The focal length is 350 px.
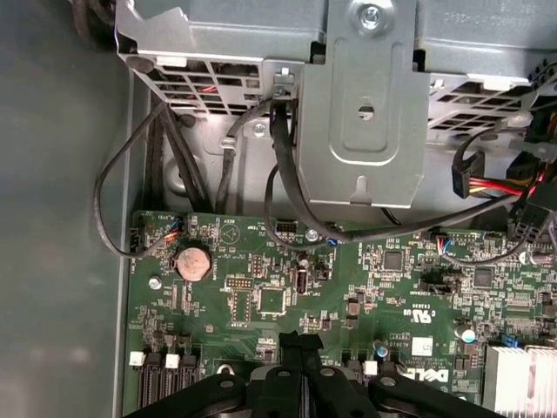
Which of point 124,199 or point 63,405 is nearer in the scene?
point 63,405

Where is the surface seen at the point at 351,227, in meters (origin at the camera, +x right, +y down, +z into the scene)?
(0.045, 0.009, 0.215)

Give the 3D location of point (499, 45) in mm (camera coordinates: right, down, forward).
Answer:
(86, -65, 132)

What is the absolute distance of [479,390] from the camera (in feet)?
0.71

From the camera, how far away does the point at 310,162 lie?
130mm

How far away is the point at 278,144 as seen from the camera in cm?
14.1

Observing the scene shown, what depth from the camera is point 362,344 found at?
0.21m

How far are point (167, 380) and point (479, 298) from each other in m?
0.20

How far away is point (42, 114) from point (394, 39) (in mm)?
137

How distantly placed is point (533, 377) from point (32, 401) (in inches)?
10.35

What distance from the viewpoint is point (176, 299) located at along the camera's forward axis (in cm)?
21.2

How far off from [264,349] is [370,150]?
143 millimetres

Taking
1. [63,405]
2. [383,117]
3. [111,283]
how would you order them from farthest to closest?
1. [111,283]
2. [63,405]
3. [383,117]

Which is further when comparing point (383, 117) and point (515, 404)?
point (515, 404)

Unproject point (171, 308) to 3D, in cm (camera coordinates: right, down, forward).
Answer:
(-6.6, 5.9, 21.2)

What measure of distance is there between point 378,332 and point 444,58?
158 millimetres

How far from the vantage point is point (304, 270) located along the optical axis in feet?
0.65

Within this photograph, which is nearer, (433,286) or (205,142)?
(433,286)

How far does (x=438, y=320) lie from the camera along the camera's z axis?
0.706ft

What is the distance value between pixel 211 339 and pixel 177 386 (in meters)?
0.03

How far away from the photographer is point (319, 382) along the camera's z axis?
10.2 centimetres

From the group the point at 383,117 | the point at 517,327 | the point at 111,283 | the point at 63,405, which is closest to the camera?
the point at 383,117

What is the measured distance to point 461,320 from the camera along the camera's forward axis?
21.5cm
